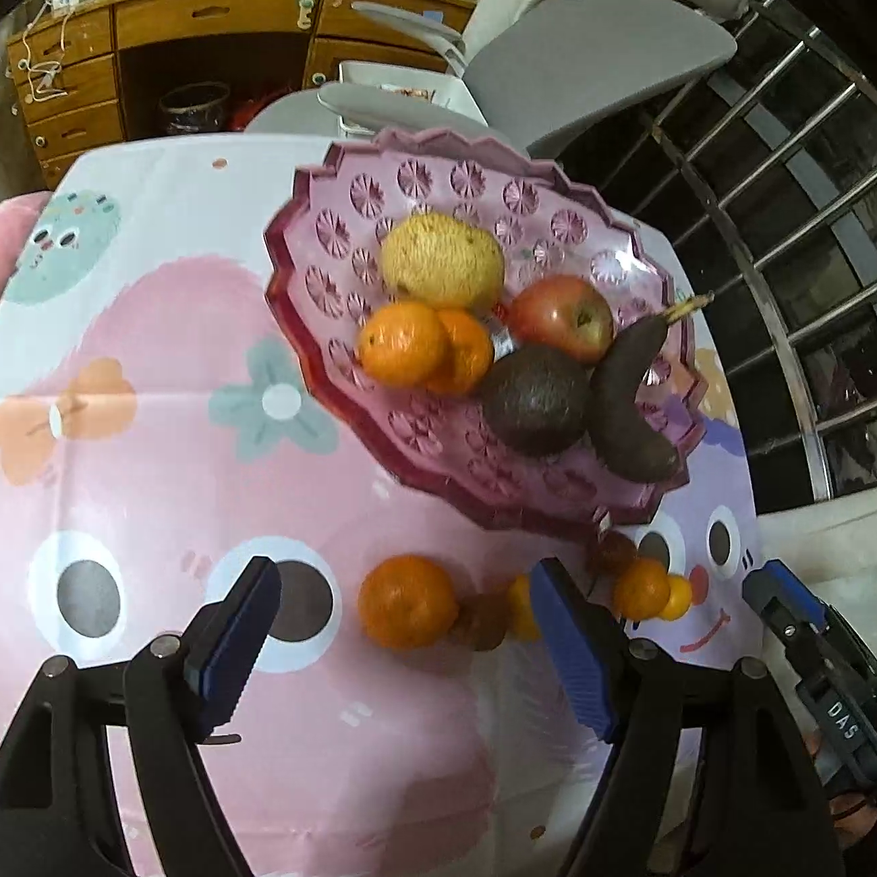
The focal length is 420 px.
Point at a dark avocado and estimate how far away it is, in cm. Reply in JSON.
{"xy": [533, 399], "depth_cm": 17.4}
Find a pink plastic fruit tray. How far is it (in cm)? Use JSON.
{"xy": [334, 202], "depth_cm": 19.8}
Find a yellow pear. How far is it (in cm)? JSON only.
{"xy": [442, 260], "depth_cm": 19.0}
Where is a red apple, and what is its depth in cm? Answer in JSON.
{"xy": [564, 316], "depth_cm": 21.2}
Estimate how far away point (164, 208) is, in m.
0.227
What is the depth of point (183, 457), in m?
0.194
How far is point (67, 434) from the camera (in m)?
0.177
